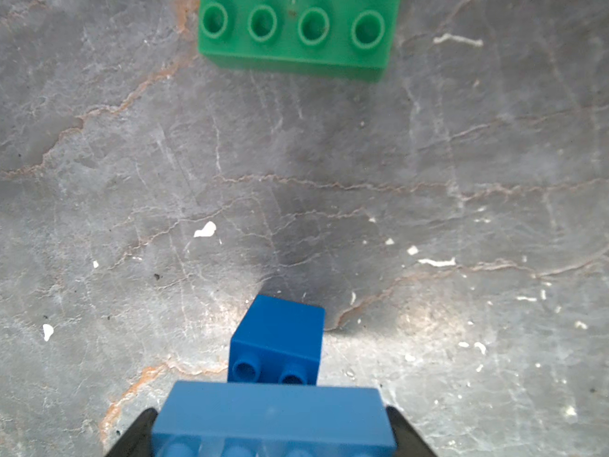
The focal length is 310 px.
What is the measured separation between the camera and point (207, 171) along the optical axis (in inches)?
5.25

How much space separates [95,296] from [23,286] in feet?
0.15

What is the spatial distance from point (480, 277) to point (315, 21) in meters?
0.11

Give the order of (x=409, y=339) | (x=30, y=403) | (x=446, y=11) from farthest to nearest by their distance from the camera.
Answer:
(x=30, y=403) → (x=409, y=339) → (x=446, y=11)

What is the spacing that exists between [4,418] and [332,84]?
0.27 metres

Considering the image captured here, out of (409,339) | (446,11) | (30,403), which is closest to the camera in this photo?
(446,11)

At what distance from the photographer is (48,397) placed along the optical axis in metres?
0.17

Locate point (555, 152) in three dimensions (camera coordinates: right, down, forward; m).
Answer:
(0.086, -0.024, 0.120)

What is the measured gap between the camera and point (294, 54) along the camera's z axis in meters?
0.10

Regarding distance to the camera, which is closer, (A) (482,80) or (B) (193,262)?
(A) (482,80)

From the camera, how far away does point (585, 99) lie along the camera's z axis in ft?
0.38

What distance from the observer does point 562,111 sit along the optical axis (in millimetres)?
117

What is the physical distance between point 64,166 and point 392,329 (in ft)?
0.55

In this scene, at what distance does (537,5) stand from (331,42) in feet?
0.22

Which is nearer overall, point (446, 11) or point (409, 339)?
point (446, 11)

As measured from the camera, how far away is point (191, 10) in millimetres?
122

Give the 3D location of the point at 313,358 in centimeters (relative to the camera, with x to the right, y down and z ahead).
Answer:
(0.2, 4.1, 10.5)

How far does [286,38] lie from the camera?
0.337 feet

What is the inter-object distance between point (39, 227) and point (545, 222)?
22.6 centimetres

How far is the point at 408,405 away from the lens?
0.14 m

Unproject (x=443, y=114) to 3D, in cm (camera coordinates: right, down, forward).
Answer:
(4.9, -3.8, 12.1)

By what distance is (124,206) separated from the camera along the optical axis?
0.14m

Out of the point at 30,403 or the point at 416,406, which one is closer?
the point at 416,406
